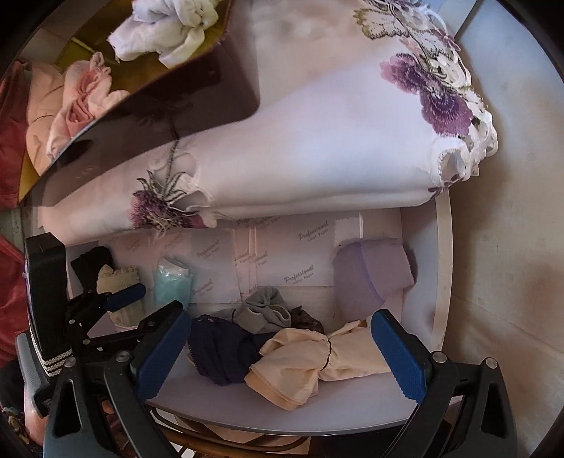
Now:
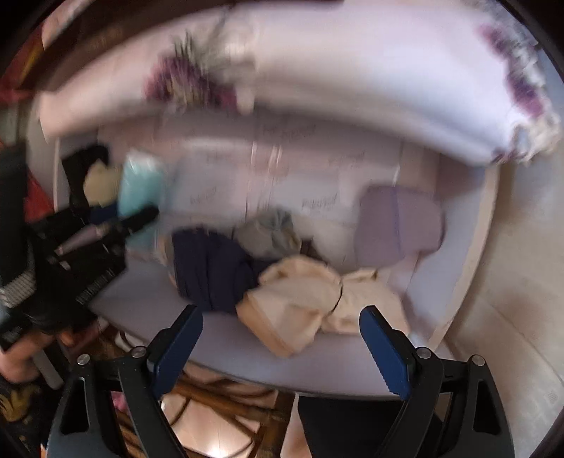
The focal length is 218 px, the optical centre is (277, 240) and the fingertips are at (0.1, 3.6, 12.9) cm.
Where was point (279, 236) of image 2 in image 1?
[268, 312]
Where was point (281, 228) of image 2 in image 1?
[270, 305]
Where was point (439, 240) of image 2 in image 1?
[412, 275]
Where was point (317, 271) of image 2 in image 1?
[306, 336]
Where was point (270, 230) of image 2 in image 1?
[260, 309]
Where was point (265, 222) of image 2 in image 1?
[255, 302]
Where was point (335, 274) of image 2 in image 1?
[321, 335]
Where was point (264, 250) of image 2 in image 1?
[260, 326]
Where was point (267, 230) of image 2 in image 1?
[257, 309]
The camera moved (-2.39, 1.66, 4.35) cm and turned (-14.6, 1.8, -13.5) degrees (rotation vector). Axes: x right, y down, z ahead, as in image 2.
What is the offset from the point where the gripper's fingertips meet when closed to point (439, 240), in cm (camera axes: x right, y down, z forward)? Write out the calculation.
Match in image 1: (412, 275)
Lens distortion: too large to triangulate
Depth ≈ 17.8 cm
Right of the camera ≈ 16.7 cm
Down from the camera ≈ 0.0 cm
From the fingertips = (right, down, depth) − fingertips = (16.7, 0.0, 17.8) − (0.1, 3.6, 12.9) = (16.6, -3.6, 4.9) cm
Between the fingers? no
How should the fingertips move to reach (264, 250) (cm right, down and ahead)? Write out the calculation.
Match in image 1: (260, 326)
Lens distortion: too large to triangulate
Depth ≈ 21.3 cm
Right of the camera = (x − centre x) × depth ÷ focal length = (264 − 277) × 21.3 ÷ 218 = -1.3 cm
Down from the camera = (y − centre y) × depth ÷ focal length = (250 − 240) × 21.3 ÷ 218 = 1.0 cm
From the fingertips = (right, down, depth) − fingertips = (-1.3, 1.0, 21.3) − (0.1, 3.6, 12.9) = (-1.4, -2.6, 8.4) cm
Between the fingers? no
